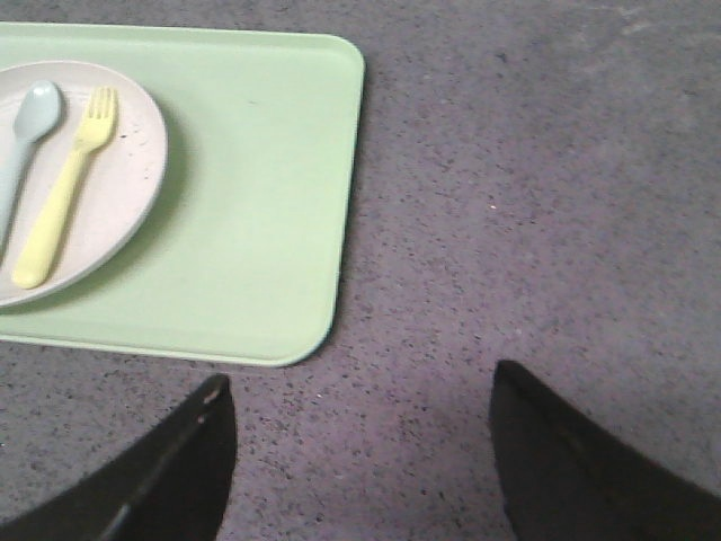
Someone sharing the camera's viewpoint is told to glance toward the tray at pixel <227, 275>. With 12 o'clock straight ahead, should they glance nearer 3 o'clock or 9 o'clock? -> 9 o'clock
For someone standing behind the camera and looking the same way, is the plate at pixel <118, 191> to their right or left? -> left
